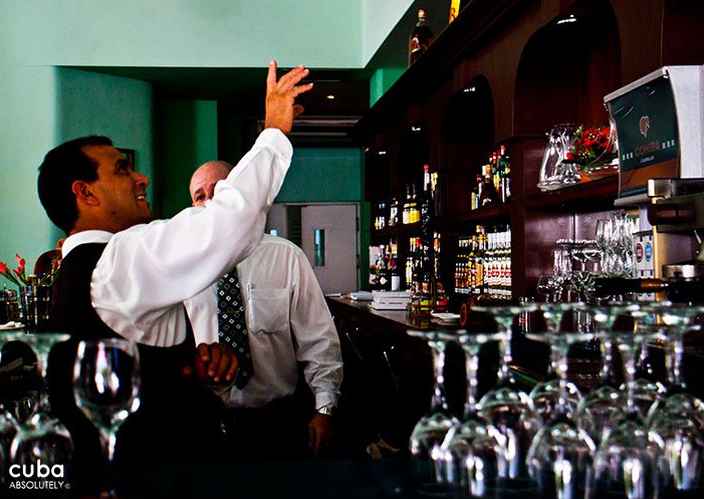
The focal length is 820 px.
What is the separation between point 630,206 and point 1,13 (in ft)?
22.2

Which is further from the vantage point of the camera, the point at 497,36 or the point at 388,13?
the point at 388,13

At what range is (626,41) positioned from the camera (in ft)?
8.65

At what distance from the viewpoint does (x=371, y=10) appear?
7.35 meters

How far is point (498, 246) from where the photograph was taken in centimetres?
433

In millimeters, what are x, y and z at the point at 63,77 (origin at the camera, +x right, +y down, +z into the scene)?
(-2686, -1600, 7684)

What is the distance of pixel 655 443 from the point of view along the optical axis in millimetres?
1043

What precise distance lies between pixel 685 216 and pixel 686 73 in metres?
0.45

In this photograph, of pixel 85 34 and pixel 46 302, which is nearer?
pixel 46 302

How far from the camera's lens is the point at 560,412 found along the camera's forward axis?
1039 millimetres

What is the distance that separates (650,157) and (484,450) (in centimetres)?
167

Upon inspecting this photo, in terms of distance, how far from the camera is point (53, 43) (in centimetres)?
758

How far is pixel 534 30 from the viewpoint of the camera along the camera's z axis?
3.40 m

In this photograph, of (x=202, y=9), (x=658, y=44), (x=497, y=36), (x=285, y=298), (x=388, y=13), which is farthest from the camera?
(x=202, y=9)

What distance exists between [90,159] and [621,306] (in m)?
1.56

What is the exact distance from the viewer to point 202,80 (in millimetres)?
8095

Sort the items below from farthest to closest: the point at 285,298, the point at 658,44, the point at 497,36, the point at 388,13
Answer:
the point at 388,13
the point at 497,36
the point at 285,298
the point at 658,44

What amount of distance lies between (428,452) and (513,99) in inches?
110

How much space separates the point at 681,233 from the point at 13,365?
2.39 meters

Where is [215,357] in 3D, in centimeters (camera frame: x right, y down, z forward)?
(-33, 27, 202)

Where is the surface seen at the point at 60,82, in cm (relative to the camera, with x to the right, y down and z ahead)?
(-271, -155, 767)

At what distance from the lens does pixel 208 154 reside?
8852 millimetres

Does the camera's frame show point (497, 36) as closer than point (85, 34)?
Yes
